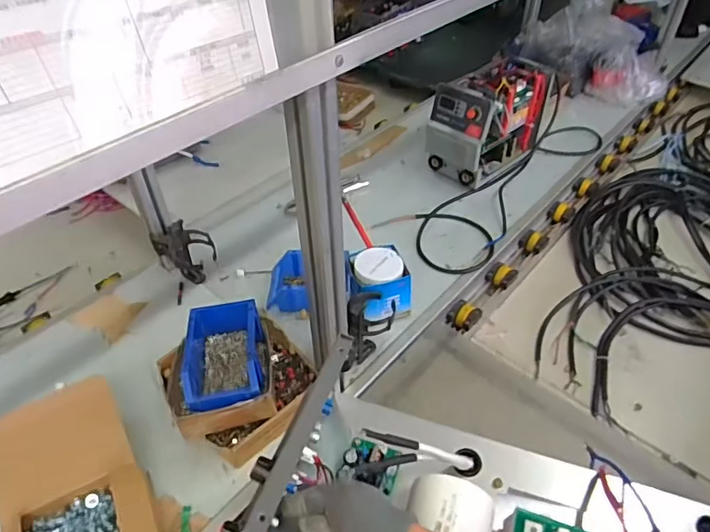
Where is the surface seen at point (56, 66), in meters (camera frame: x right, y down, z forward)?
(-0.181, -0.121, 0.320)

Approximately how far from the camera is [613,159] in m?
1.443

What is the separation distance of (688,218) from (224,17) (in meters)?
1.339

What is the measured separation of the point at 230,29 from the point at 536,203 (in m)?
0.995

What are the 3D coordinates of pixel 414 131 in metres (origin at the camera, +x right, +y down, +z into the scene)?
(0.175, -0.392, 1.483)

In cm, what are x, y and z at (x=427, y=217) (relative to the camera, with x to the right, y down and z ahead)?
(16.8, -11.2, 116.9)

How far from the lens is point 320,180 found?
548 mm

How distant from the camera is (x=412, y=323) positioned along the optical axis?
3.058 feet

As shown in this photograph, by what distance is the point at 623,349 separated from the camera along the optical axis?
1.005 metres

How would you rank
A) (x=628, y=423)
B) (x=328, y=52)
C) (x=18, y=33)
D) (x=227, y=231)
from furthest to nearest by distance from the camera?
(x=227, y=231), (x=628, y=423), (x=328, y=52), (x=18, y=33)

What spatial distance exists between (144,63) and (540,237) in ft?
3.300

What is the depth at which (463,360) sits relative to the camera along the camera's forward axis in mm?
902

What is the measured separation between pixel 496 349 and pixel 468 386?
7.43 inches

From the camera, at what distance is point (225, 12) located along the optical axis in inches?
14.89

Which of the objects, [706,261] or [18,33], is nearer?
[18,33]

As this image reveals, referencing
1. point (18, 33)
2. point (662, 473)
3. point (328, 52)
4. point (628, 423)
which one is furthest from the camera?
point (628, 423)

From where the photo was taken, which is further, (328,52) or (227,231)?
(227,231)

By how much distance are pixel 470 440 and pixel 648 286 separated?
0.810 metres

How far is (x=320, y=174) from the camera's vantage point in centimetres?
54.2

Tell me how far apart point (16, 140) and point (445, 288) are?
0.804m

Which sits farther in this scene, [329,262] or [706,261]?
[706,261]

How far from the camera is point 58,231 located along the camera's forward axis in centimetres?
132.3

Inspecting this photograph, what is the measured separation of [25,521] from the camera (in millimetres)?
681
